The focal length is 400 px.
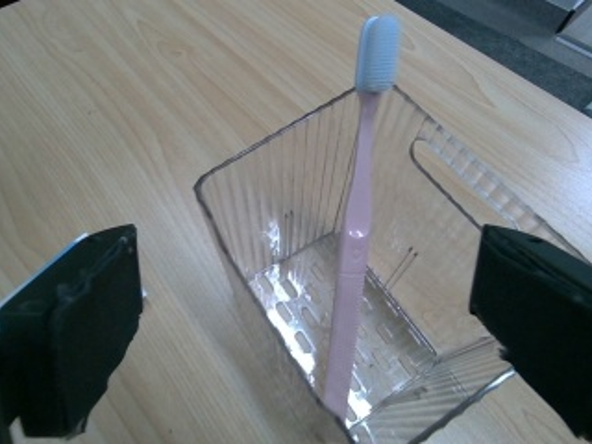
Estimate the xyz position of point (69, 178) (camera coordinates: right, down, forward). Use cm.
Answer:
(-16.0, -3.1, 27.3)

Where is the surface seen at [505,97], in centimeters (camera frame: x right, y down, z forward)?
(16.7, -10.0, 32.9)

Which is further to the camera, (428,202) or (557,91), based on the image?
(557,91)

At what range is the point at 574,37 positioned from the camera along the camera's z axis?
134.5 centimetres

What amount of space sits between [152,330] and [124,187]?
104 mm

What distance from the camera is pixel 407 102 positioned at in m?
0.158

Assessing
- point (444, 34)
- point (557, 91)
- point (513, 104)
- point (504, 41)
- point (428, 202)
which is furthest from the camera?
point (504, 41)

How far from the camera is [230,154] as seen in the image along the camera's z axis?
0.288 metres

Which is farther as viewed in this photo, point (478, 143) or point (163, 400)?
point (478, 143)

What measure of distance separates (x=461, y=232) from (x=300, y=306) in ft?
0.343

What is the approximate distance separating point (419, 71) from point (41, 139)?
0.304 meters

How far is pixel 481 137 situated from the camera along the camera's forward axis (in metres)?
0.308

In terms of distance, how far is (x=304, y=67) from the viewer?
337mm

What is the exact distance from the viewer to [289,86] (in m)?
0.326

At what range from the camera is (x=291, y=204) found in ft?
0.662

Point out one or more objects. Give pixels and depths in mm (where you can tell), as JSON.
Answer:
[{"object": "clear holder", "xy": [250, 213]}, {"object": "pink toothbrush", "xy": [354, 241], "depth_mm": 172}]

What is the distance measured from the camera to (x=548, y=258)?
8.0 cm

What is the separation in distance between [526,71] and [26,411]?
149.5cm
